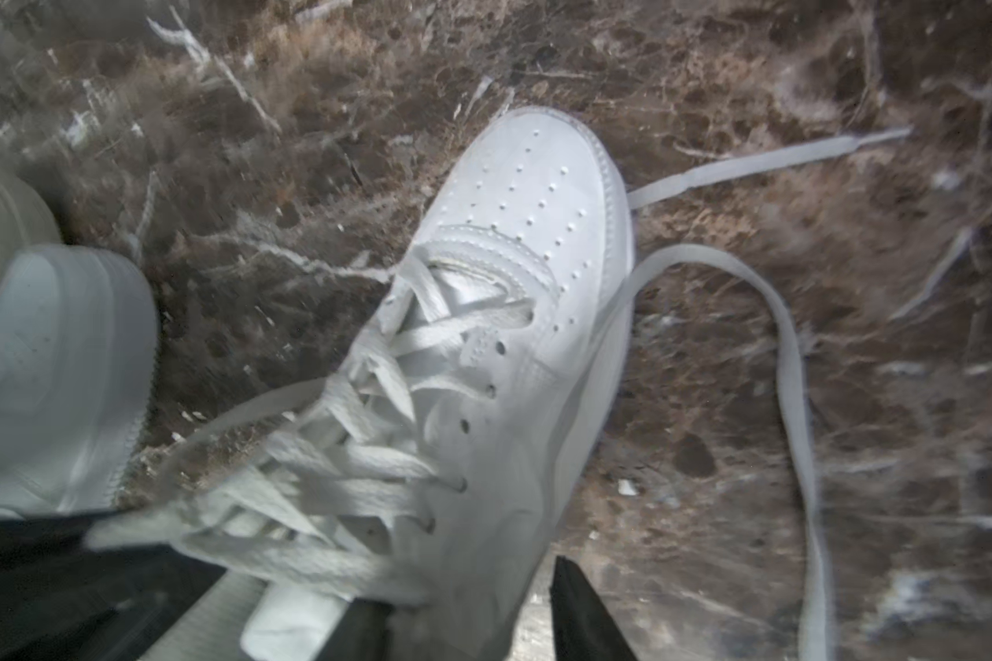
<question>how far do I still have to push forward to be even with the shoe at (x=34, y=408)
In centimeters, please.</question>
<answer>around 10.0 cm</answer>
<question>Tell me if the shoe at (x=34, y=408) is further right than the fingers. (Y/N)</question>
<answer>N</answer>
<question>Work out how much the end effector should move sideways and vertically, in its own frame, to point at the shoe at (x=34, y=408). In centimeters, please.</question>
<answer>left by 22.2 cm, then down by 2.2 cm</answer>
